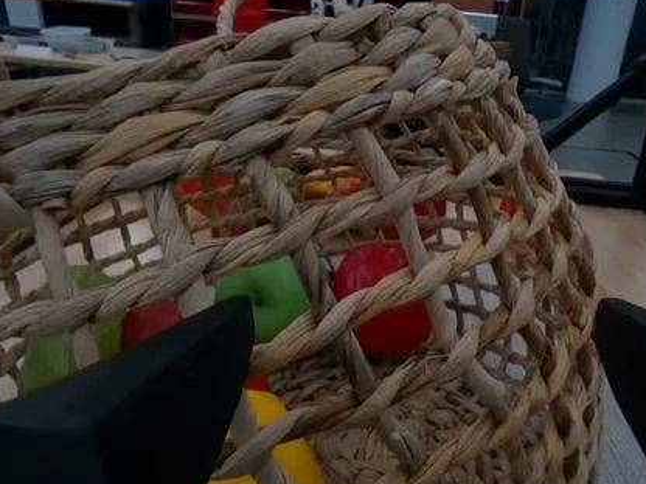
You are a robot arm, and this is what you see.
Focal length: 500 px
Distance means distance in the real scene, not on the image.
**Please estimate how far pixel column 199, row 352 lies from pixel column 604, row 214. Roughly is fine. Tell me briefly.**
Just about 73 cm.

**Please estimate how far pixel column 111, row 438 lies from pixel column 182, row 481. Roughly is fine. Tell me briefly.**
Just about 2 cm.

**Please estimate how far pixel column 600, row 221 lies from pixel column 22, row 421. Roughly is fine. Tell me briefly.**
Just about 73 cm.

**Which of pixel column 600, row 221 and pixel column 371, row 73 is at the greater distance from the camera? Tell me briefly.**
That would be pixel column 600, row 221.

